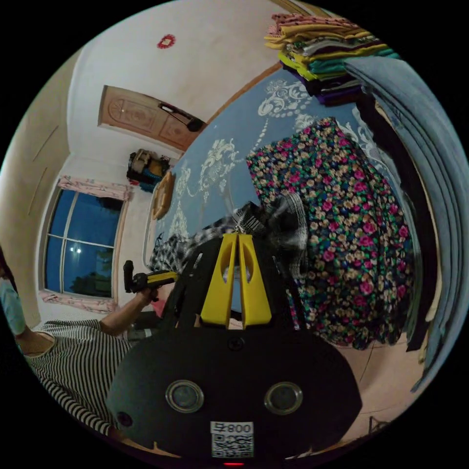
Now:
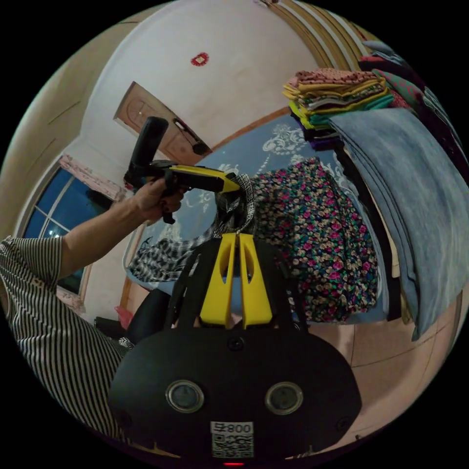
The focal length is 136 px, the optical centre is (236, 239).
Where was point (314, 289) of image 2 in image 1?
[333, 312]
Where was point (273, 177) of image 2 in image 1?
[275, 151]
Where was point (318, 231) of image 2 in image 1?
[344, 232]
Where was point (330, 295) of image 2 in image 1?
[351, 322]
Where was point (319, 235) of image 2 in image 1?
[345, 239]
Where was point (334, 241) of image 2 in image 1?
[365, 249]
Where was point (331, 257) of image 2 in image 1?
[359, 273]
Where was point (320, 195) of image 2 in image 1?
[344, 175]
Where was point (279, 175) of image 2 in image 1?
[283, 148]
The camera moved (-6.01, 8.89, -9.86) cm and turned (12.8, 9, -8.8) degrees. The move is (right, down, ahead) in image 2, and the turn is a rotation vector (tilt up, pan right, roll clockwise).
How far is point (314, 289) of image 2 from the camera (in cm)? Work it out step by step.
Same point in image 1: (333, 312)
Lens distortion: too large to triangulate
Depth by eye ≈ 28.6 cm
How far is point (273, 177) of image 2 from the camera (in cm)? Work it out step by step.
Same point in image 1: (275, 151)
Lens distortion: too large to triangulate
Depth by eye ≈ 46.5 cm
